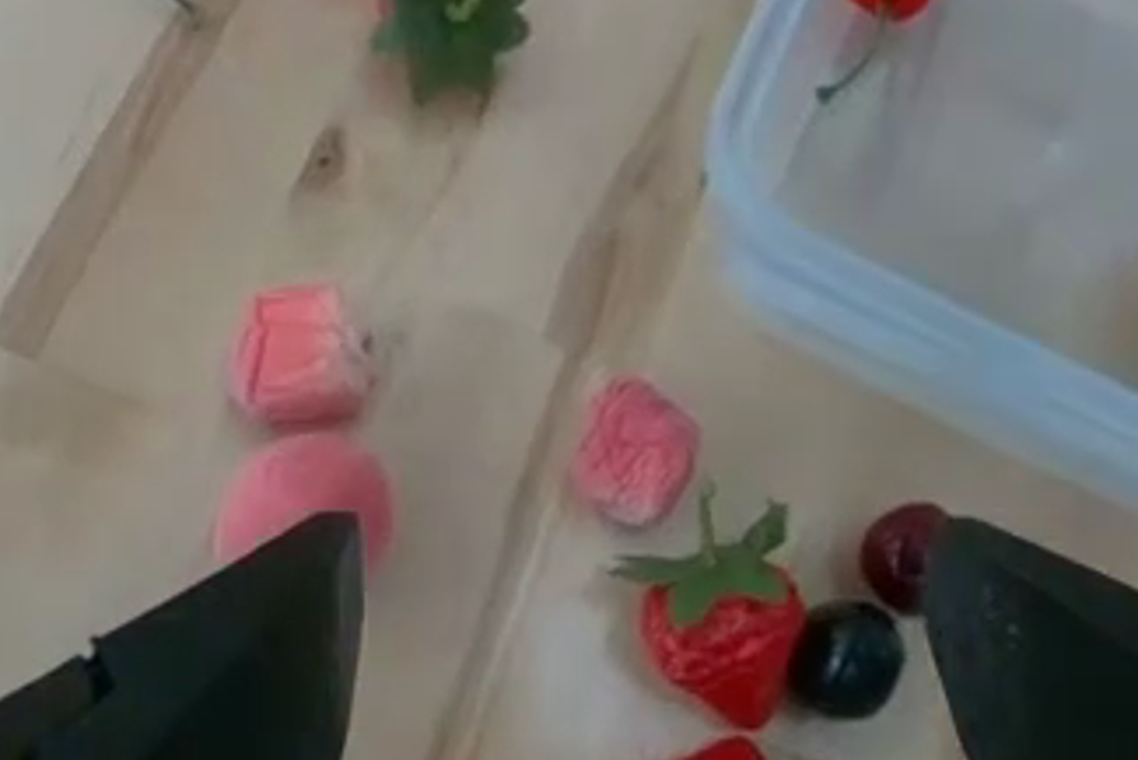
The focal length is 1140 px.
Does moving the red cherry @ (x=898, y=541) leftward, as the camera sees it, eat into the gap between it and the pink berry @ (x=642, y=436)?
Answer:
yes
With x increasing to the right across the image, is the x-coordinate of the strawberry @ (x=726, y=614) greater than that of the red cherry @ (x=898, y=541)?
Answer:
no
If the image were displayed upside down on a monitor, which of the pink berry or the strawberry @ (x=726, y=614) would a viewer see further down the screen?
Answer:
the pink berry
